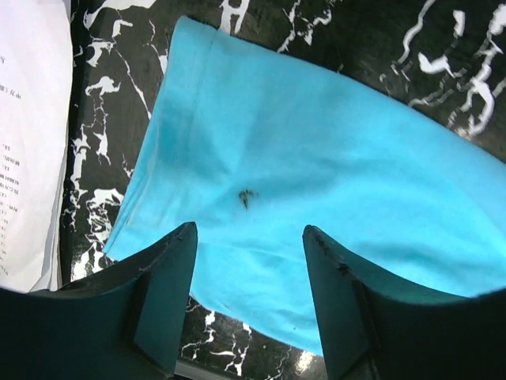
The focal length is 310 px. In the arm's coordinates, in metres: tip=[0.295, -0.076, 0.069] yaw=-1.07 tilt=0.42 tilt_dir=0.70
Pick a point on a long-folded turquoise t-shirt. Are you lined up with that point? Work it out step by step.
Long-folded turquoise t-shirt: pixel (266, 144)
Spot straight below the gripper: (258, 186)
Offset right in the picture ~ 0.004 m
Offset up in the picture ~ 0.028 m
Picture right, in the arm's axes = (cos(yaw), sin(yaw)) = (cos(-1.07), sin(-1.07)) = (0.480, -0.877)
Picture up, in the arm's axes = (-sin(yaw), cos(yaw)) = (0.877, 0.480)
Move = offset right * picture right + offset up * picture up = 0.004 * (0.480, -0.877) + 0.028 * (0.877, 0.480) = (0.026, 0.010) m
Goal = tip + move = (0.295, -0.076) + (0.026, 0.010) = (0.321, -0.066) m
Length of the move = sqrt(0.026**2 + 0.010**2) = 0.028 m
Lined up (within 0.02 m)? 0.028 >= 0.02, so no
